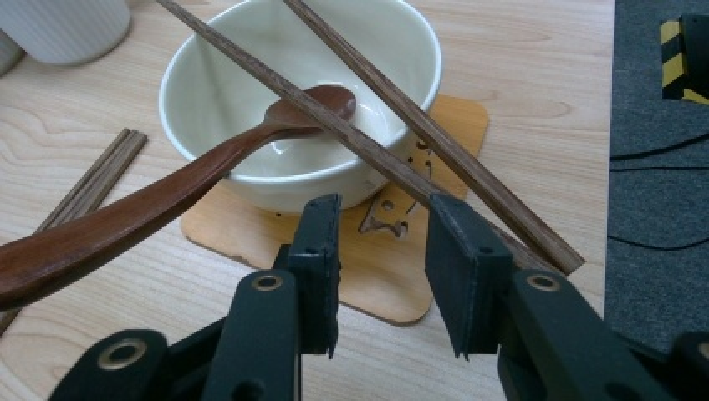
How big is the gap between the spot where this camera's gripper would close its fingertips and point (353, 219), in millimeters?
76

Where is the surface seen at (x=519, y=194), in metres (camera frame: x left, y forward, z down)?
(-0.086, 0.188, -0.003)

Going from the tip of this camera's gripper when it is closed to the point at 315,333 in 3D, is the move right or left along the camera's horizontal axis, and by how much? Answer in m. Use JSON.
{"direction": "left", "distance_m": 0.017}

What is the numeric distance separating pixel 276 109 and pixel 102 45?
0.680ft

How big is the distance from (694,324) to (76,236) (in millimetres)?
957

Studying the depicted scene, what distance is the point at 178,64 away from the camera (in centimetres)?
16.5

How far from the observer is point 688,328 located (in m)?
0.682

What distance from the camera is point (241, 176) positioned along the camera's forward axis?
0.126m

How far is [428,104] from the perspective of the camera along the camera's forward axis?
12.0cm

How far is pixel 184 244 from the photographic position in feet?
0.642

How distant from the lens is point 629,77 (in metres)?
0.987

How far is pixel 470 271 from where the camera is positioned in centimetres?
7.3

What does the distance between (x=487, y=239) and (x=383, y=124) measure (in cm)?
13.6

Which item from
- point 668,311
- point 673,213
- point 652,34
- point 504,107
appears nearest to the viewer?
point 504,107

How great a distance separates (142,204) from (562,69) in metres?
0.246

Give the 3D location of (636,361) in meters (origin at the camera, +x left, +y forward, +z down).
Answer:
(-0.040, 0.051, 0.023)

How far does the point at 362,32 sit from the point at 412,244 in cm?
11.4

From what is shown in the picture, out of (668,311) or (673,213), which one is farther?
(673,213)

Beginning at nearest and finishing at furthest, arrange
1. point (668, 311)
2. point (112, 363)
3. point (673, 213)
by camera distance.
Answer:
point (112, 363) → point (668, 311) → point (673, 213)

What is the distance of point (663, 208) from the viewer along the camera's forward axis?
31.39 inches

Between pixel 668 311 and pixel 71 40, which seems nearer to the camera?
pixel 71 40

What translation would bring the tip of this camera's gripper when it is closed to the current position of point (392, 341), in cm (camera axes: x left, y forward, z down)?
(-0.8, 4.7, 5.6)

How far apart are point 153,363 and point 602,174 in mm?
213

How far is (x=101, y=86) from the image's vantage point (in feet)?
0.895

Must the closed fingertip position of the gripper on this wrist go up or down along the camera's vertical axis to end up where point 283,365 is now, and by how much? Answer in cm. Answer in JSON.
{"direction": "down", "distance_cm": 1.6}

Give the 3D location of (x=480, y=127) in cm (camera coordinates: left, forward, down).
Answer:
(-7.4, 21.0, -4.2)

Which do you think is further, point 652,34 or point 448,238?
point 652,34
